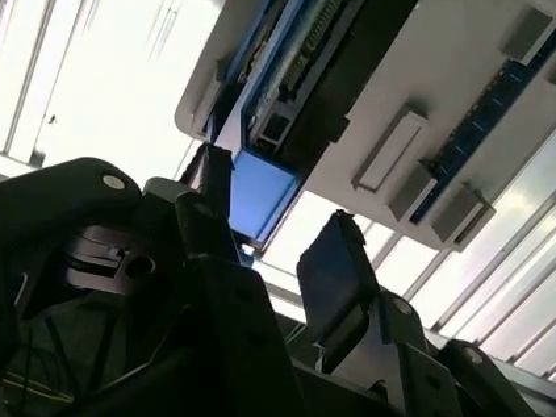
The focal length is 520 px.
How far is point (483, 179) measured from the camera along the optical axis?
35.0cm

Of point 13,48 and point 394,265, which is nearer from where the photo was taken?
point 13,48

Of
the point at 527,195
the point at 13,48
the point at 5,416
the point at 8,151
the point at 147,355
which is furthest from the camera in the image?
the point at 527,195

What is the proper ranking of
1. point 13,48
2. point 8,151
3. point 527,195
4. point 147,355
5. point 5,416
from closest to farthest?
point 5,416 < point 147,355 < point 13,48 < point 8,151 < point 527,195

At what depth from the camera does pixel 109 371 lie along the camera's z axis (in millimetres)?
1291

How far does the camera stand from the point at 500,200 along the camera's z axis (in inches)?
14.39

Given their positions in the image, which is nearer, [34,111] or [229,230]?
[229,230]

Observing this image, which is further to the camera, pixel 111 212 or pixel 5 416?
pixel 111 212

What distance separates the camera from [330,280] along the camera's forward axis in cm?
13.8

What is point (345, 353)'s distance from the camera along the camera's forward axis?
4.84 inches

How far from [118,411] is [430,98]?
0.951 ft

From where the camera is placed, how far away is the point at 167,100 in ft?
1.030

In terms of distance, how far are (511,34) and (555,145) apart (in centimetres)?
8.5

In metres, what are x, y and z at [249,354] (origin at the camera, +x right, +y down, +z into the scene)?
(-0.004, 0.021, 0.075)

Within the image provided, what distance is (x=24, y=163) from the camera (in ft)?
1.072

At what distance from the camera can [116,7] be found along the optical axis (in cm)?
28.7

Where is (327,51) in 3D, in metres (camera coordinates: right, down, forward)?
(0.014, -0.045, 0.154)

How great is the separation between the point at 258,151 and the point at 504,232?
0.274 meters

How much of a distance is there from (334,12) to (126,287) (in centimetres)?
9.6

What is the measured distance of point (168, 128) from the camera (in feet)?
1.059

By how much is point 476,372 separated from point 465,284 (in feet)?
0.996

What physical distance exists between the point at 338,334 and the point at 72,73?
248mm

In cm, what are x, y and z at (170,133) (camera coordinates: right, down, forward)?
(-6.7, -4.6, 32.4)
